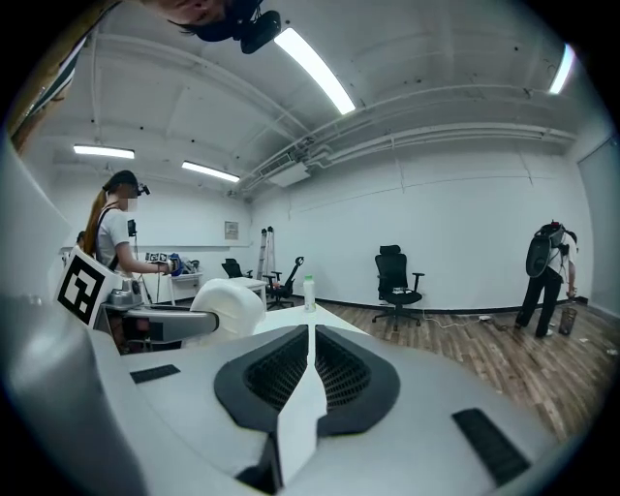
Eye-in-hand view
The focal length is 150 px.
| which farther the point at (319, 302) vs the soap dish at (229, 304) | point at (319, 302) |
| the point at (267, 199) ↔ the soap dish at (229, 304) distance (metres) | 4.37 |
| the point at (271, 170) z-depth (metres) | 2.74 |
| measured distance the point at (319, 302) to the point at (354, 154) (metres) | 2.94 |
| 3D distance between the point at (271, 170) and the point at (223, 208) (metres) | 2.06 |
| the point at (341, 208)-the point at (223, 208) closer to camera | point at (341, 208) |
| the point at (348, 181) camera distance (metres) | 2.69 |
